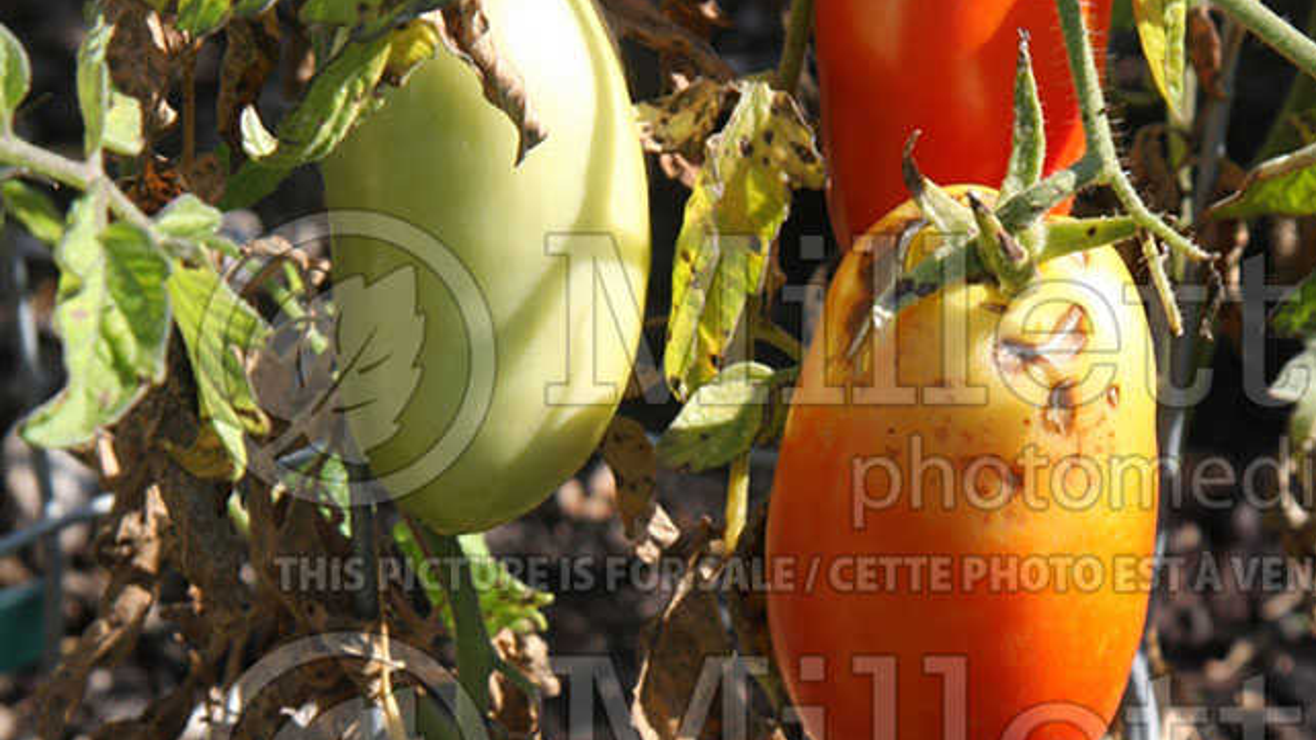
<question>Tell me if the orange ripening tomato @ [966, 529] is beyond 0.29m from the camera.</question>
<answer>Yes.</answer>
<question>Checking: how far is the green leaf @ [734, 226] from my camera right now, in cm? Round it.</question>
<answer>52</answer>
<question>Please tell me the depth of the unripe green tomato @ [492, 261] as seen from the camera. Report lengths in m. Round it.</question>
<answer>0.50</answer>
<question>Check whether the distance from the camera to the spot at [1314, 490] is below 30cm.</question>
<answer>No.</answer>
